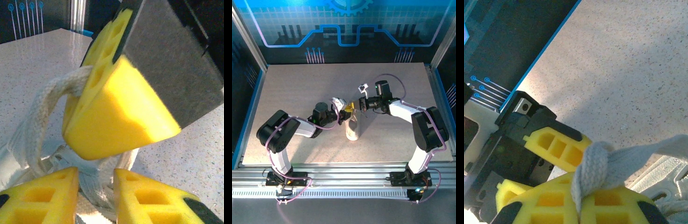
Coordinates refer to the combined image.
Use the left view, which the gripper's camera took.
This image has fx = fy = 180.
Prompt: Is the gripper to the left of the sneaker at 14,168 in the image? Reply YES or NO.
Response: NO.

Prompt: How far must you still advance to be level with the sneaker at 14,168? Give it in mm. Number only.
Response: 49

